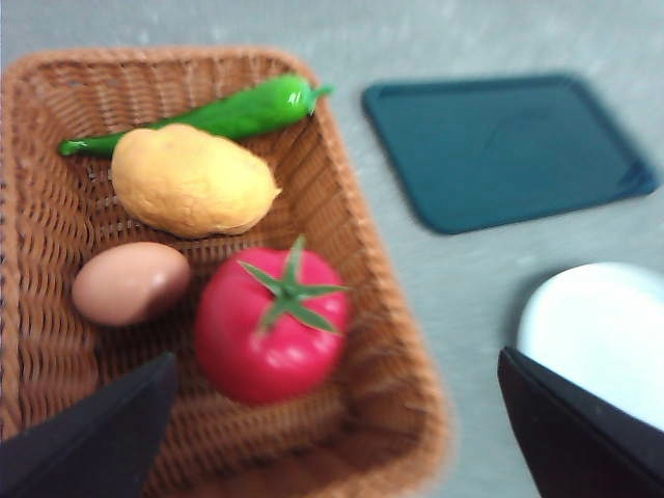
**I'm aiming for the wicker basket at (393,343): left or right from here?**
Right

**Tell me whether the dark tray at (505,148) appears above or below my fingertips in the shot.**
Above

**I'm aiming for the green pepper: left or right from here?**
Left

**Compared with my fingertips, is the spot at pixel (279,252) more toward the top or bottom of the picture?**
Top

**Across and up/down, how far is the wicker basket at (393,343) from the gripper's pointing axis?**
2.8 cm right, 6.6 cm down

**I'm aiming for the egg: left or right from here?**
Left

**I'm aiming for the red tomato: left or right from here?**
Left

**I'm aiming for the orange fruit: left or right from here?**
Left

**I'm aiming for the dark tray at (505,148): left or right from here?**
Right

